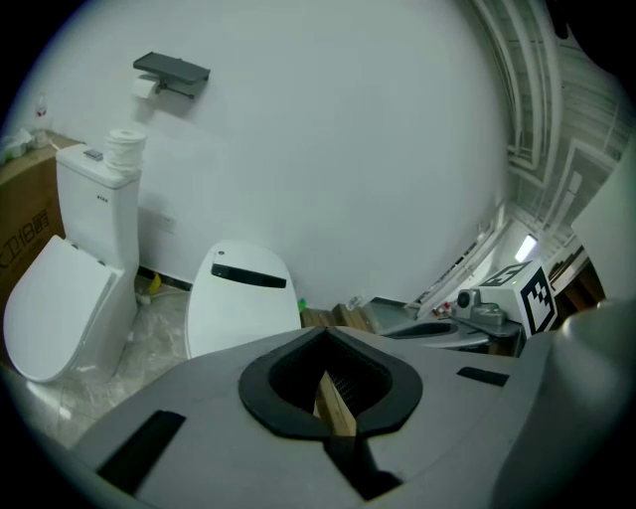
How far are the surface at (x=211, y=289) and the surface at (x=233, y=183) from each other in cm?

41.3

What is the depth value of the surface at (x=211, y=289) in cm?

42.3

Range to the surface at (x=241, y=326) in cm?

42.5

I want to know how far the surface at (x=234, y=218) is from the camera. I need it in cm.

60.2

